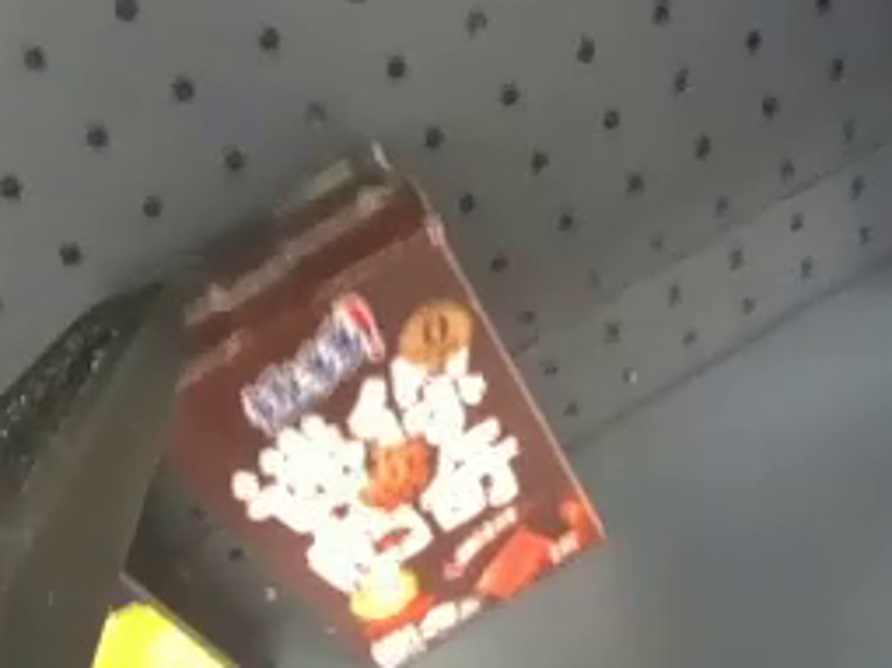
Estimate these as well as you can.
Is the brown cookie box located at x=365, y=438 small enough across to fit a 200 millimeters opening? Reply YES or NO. YES.
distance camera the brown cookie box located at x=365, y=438 Around 12.6 inches.
